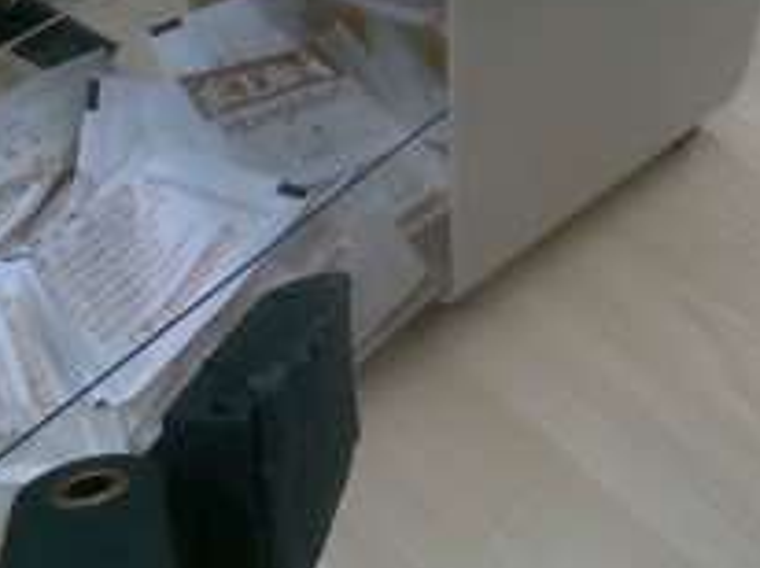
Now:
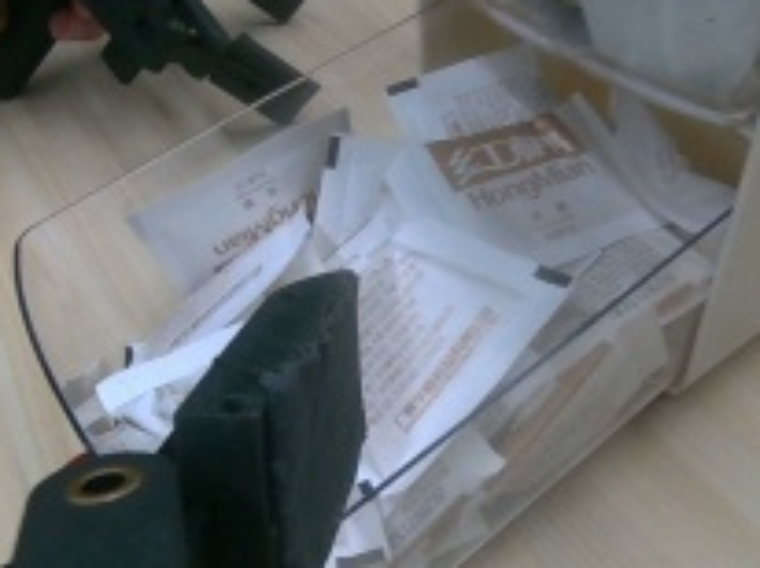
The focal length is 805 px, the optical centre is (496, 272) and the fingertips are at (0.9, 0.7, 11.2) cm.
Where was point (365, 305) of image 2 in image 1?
[96, 229]
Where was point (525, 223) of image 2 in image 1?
[280, 146]
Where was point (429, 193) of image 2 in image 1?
[182, 124]
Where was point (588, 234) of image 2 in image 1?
[344, 153]
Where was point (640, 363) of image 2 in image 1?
[390, 268]
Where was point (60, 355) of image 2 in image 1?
out of view
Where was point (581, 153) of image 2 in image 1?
[340, 77]
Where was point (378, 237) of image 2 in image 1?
[132, 171]
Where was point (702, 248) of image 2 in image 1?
[446, 152]
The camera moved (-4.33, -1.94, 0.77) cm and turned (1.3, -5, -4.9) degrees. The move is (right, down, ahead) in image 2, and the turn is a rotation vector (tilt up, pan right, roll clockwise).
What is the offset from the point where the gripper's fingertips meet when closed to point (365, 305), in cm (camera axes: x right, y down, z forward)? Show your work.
In image 1: (96, 229)
Lens distortion: small
With the camera's turn undone = (96, 229) rotated by (-1.3, 5, 4.9) degrees = (185, 219)
Parallax in x = 185 - 365 = -180 px
Pixels from centre = 185 - 496 = -311 px
Depth = (focal length × move right - pixels from centre × move ahead) / parallax = (805 × (-4.33) - (-311) × 0.77) / (-180) = (-3485.65 - (-239.47)) / (-180) = -3246.18 / (-180) = 18.0 cm
Right of the camera = (x - centre x) × depth / focal length = (365 - 496) × 18.0 / 805 = -2.9 cm
Down from the camera = (y - centre y) × depth / focal length = (305 - 272) × 18.0 / 805 = 0.7 cm
From the fingertips = (right, down, depth) - fingertips = (-2.9, 0.7, 18.0) - (0.9, 0.7, 11.2) = (-3.8, 0.0, 6.8) cm
If I closed now, would that point be between the fingertips? no
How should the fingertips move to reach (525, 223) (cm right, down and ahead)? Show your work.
In image 1: (280, 146)
Lens distortion: small
With the camera's turn undone = (280, 146) rotated by (-1.3, 5, 4.9) degrees = (365, 152)
Parallax in x = 365 - 525 = -160 px
Pixels from centre = 365 - 496 = -131 px
Depth = (focal length × move right - pixels from centre × move ahead) / parallax = (805 × (-4.33) - (-131) × 0.77) / (-160) = (-3485.65 - (-100.87)) / (-160) = -3384.78 / (-160) = 21.2 cm
Right of the camera = (x - centre x) × depth / focal length = (525 - 496) × 21.2 / 805 = 0.8 cm
Down from the camera = (y - centre y) × depth / focal length = (223 - 272) × 21.2 / 805 = -1.3 cm
From the fingertips = (right, down, depth) - fingertips = (0.8, -1.3, 21.2) - (0.9, 0.7, 11.2) = (-0.1, -2.0, 10.0) cm
If I closed now, would that point be between the fingertips? no
